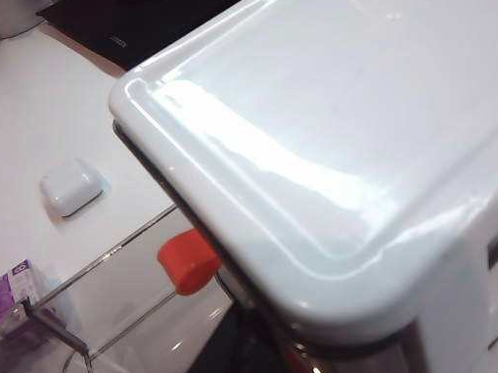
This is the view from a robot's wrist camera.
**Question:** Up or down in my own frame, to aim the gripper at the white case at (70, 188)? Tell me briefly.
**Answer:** Move the gripper down.

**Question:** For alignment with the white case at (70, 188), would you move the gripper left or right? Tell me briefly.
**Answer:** The white case at (70, 188) lies to the gripper's left.

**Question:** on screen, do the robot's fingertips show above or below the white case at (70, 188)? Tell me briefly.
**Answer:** In the image, the robot's fingertips are below the white case at (70, 188).

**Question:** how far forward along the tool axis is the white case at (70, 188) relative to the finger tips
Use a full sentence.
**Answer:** Depth-wise, along the approach, the white case at (70, 188) lies in front of the fingers by 23.2 cm.

